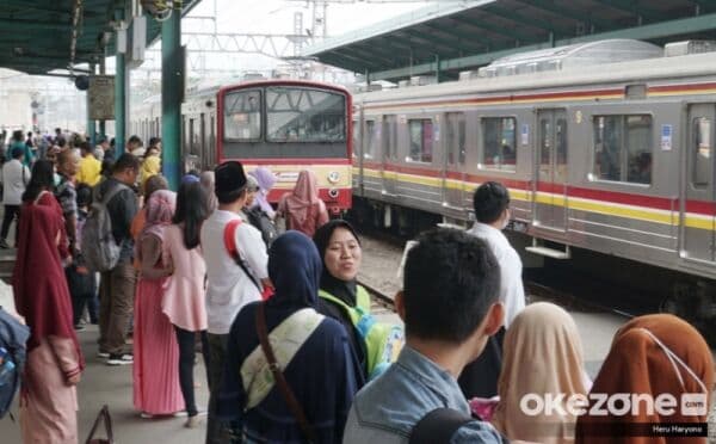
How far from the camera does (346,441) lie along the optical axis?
260 cm

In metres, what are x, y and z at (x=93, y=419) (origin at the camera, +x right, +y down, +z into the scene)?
(-1.76, 1.31, 7.28)

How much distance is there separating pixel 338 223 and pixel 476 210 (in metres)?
1.34

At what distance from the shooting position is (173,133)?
12344mm

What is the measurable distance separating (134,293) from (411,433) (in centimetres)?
706

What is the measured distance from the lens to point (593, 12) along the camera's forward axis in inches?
857

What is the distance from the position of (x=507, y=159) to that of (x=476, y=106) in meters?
1.43

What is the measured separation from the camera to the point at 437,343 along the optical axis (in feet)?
8.32

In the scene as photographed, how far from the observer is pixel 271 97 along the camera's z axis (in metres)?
17.8

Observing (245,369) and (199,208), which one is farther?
(199,208)

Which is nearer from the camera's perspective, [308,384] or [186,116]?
[308,384]

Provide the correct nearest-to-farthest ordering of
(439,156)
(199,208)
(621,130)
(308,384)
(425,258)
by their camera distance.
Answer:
(425,258) < (308,384) < (199,208) < (621,130) < (439,156)

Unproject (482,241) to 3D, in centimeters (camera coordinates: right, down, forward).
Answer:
(31, 5, 274)

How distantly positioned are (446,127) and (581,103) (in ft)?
15.9

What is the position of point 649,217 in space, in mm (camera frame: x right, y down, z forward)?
(3068, -44, 11508)

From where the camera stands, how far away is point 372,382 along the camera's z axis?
2.57 m

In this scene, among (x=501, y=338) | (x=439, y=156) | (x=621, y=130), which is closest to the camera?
(x=501, y=338)

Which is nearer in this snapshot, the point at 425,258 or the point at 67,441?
the point at 425,258

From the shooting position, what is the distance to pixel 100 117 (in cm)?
2142

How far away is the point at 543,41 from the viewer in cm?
2534

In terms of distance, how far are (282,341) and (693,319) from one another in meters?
8.71

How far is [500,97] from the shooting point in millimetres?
15328

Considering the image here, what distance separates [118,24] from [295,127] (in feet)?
15.2
